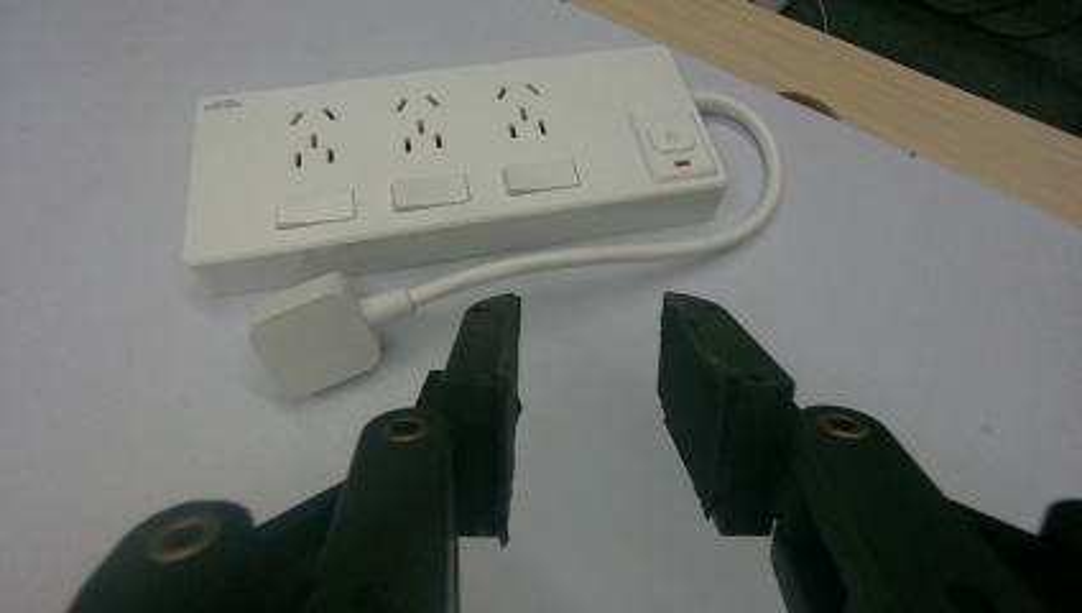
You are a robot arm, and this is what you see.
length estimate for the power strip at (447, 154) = 0.213 meters
